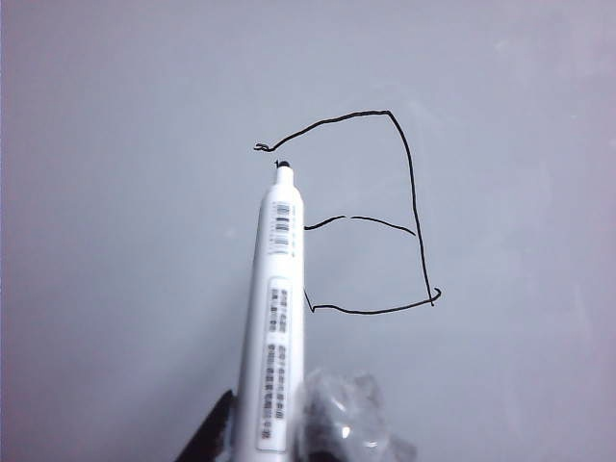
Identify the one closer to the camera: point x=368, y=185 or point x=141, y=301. Point x=368, y=185
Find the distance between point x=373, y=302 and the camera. Roughly 0.334 m
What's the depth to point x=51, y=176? Roughly 0.379 m
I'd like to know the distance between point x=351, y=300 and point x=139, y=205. Roughly 0.192 m
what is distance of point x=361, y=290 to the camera Roughly 0.333 m
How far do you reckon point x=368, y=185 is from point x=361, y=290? Roughly 0.082 m
